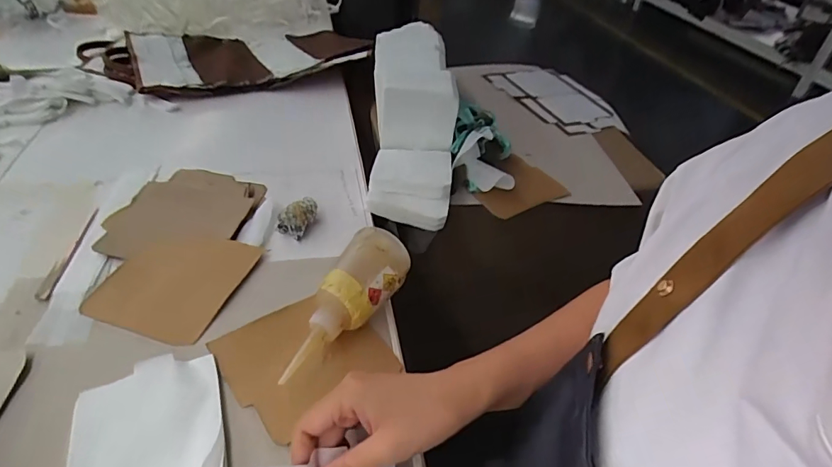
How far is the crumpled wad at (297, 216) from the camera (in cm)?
56.8
